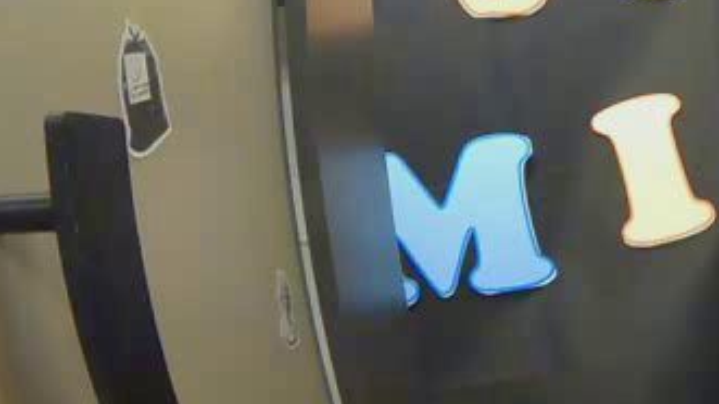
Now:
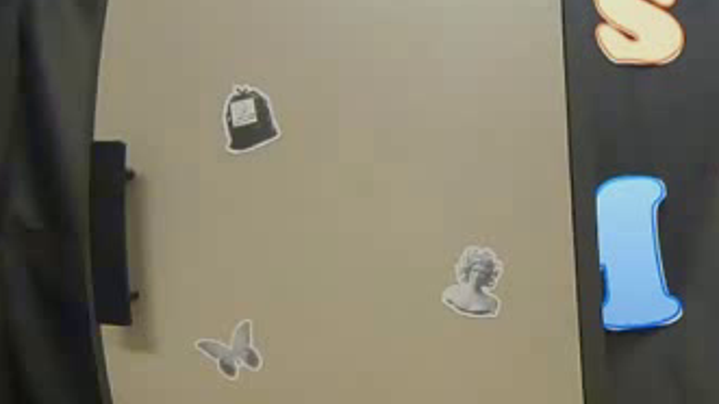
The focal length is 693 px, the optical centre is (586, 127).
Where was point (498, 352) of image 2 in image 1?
out of view
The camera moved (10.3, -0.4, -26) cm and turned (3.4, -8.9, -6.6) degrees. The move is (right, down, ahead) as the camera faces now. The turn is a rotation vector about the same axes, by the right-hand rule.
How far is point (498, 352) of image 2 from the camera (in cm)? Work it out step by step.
In image 1: out of view, so can't triangulate
Estimated depth ≈ 47.7 cm
